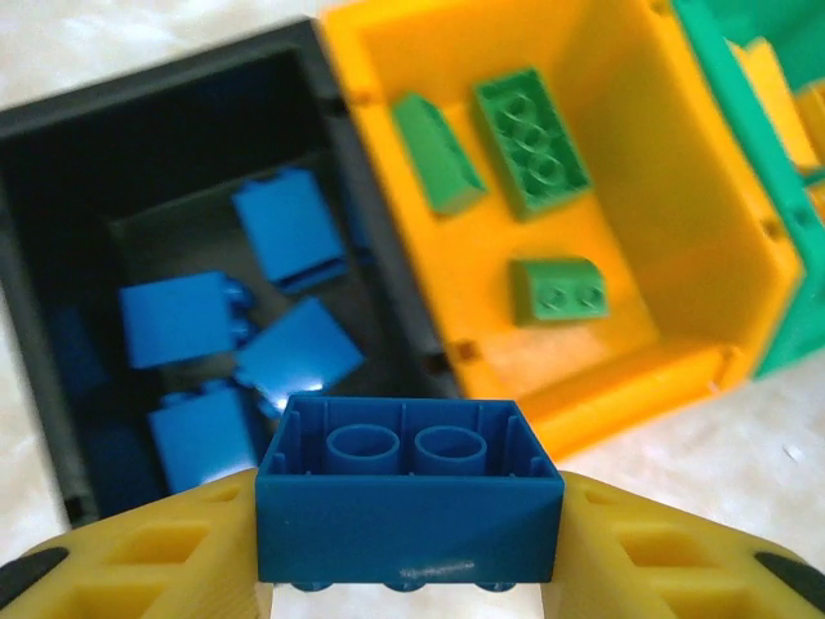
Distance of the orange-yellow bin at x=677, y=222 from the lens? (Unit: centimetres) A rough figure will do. 20 centimetres
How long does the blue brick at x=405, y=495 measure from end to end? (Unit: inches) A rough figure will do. 2 inches
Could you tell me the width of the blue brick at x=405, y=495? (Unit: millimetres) 34 millimetres
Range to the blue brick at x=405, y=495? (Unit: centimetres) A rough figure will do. 8 centimetres
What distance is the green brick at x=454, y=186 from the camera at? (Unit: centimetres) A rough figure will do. 21 centimetres
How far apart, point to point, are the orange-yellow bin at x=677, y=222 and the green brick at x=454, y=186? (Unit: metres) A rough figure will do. 0.09 metres
